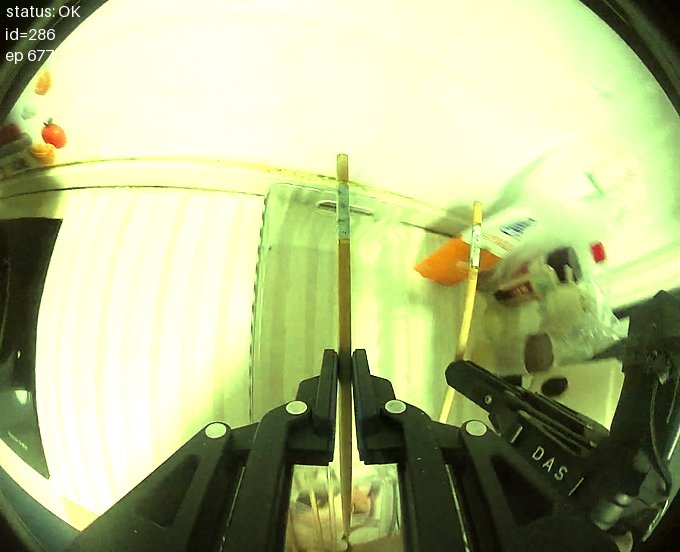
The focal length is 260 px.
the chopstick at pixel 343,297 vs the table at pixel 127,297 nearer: chopstick
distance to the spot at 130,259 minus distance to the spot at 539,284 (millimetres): -58
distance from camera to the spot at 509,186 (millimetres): 278
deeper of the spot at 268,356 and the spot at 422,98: spot at 268,356
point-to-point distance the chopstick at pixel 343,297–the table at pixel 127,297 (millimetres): 270
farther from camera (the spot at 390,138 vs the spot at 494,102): spot at 390,138
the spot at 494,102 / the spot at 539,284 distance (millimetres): 255
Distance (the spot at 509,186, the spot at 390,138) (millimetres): 179
